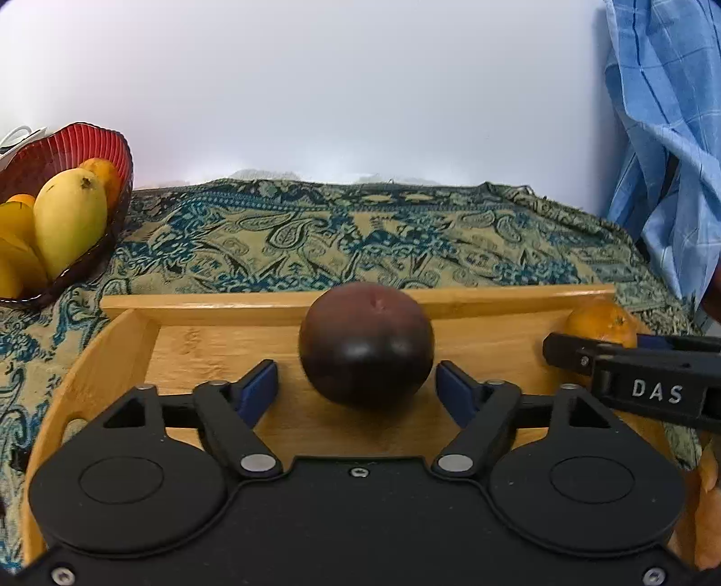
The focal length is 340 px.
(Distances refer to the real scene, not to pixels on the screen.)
The Euclidean distance from the spot at pixel <435, 308> to the spot at pixel <239, 333> measures 11.7 cm.
When the spot at pixel <219, 512> and the spot at pixel <522, 38> are compared by camera distance, the farther is the spot at pixel <522, 38>.
Of the pair the spot at pixel <541, 178> and the spot at pixel <435, 308>, the one farther out is the spot at pixel <541, 178>.
Straight-line distance, the spot at pixel <219, 512> to the spot at pixel <541, 178>: 61.3 cm.
The spot at pixel <463, 337> has a depth from the camera of 19.7 cm.
Looking at the spot at pixel <239, 333> and the spot at pixel <212, 262>, what sits nearer the lens is the spot at pixel <239, 333>.
